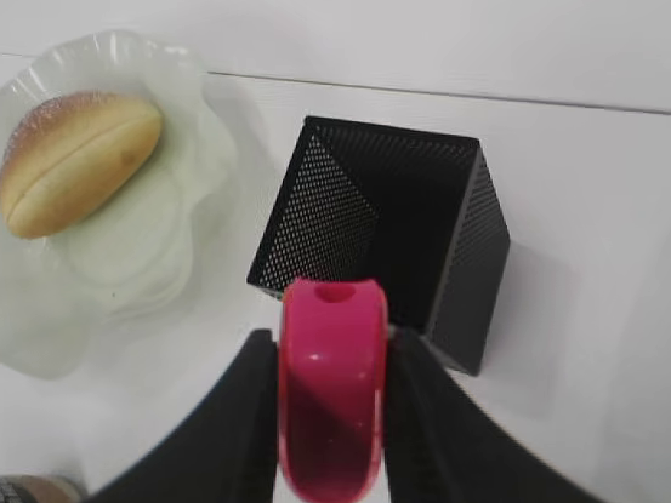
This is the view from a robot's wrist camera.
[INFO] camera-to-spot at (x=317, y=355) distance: 10.4 centimetres
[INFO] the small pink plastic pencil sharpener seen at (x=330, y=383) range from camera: 10.4 centimetres
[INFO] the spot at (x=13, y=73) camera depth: 49.1 centimetres
